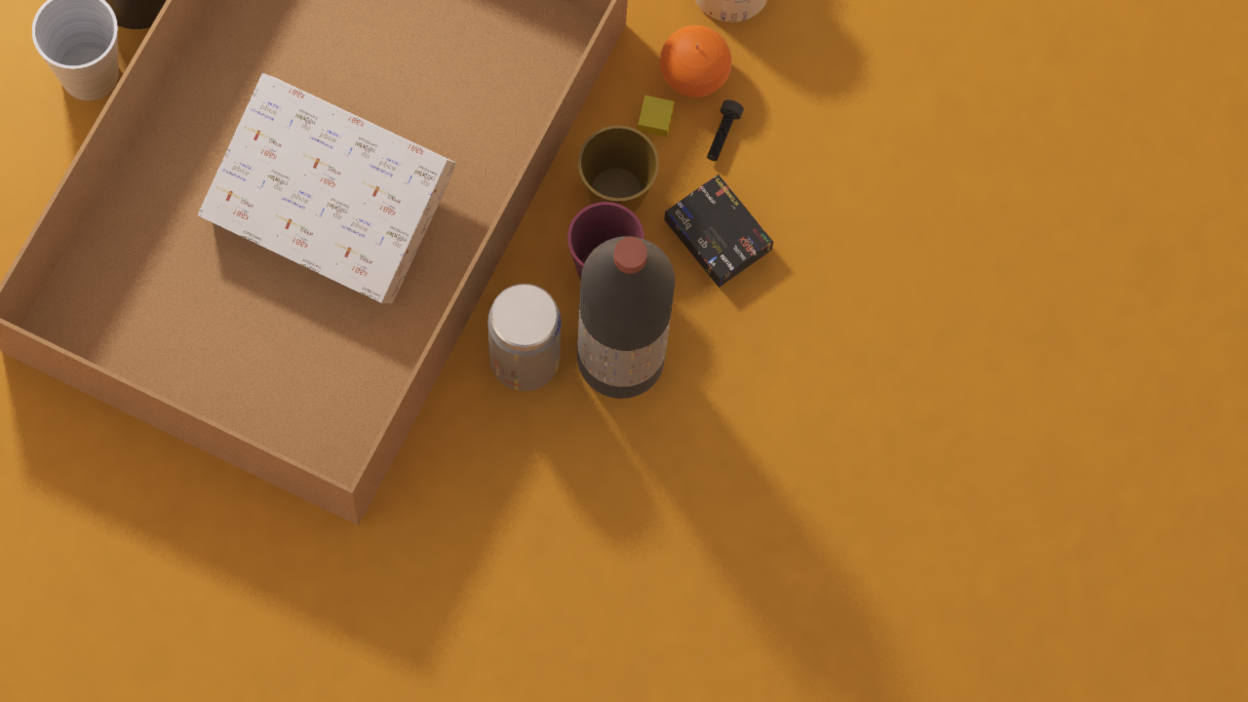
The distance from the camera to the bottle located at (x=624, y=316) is 2.95m.
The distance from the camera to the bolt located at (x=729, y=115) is 3.26m.
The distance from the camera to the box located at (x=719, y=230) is 3.21m.
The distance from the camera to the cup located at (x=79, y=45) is 3.26m.
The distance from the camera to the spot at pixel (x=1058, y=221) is 3.25m.
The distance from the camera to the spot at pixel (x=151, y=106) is 3.26m.
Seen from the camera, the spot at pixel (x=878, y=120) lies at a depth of 3.28m.
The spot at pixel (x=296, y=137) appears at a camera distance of 3.15m.
